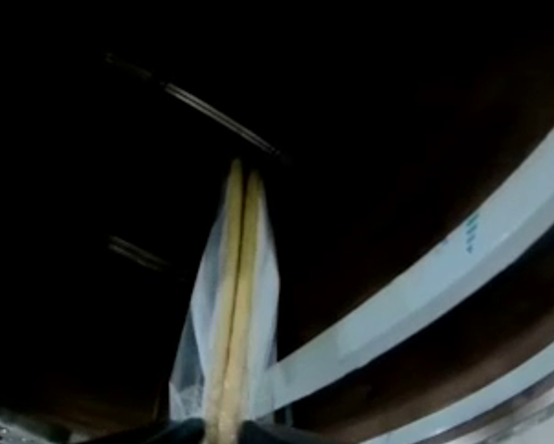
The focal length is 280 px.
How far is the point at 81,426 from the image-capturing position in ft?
0.86

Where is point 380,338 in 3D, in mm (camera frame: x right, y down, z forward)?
(64, 67, 155)

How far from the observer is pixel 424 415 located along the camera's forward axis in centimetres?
32.8

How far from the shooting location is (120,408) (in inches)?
12.75

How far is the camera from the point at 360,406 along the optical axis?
0.41 metres

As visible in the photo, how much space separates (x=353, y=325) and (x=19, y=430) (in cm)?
43.7

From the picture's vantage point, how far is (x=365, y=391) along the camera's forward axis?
420 mm

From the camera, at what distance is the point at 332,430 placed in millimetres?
416

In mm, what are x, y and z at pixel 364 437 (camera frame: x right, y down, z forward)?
(159, 340, 369)

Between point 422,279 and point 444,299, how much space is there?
0.055 feet

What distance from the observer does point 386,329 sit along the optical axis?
0.15 m

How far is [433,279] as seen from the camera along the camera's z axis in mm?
144

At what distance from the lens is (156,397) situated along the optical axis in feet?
1.24

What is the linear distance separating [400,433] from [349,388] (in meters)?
0.13

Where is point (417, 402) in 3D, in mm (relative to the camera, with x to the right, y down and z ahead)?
(221, 254, 347)
